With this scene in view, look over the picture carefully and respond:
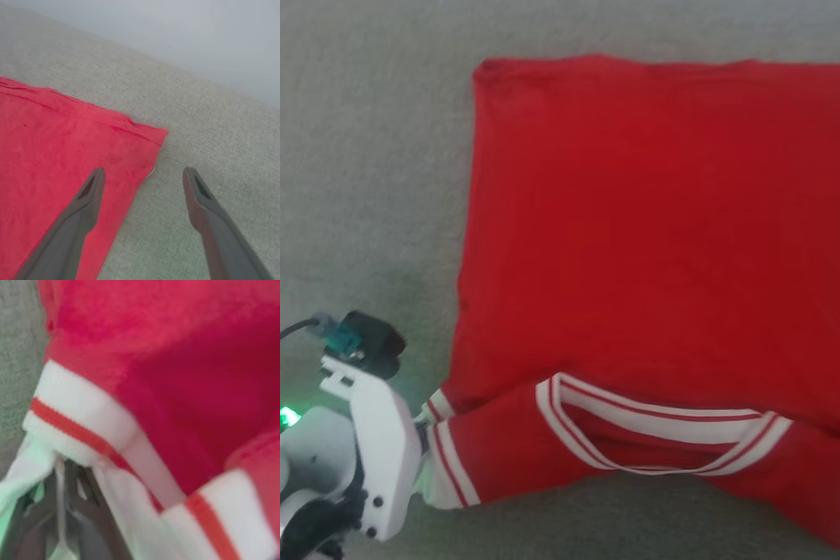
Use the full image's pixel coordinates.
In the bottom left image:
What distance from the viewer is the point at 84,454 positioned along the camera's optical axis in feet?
0.323

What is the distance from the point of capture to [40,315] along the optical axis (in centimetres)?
9.5

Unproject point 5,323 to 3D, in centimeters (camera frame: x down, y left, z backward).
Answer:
(-2.9, 4.0, -9.2)

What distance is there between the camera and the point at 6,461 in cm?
10.6

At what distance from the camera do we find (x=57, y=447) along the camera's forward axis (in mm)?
96

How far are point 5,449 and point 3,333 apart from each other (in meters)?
0.039

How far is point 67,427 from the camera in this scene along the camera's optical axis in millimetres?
95

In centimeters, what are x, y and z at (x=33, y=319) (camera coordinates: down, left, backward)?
(-3.1, 3.2, -9.5)

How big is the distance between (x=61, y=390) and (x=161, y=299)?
0.040 metres

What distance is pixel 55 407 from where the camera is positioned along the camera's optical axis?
93 millimetres

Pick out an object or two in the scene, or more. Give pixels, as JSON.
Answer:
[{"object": "striped cuff band", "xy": [78, 427]}]

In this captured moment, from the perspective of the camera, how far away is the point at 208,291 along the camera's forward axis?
104 millimetres

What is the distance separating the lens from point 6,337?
9.4cm
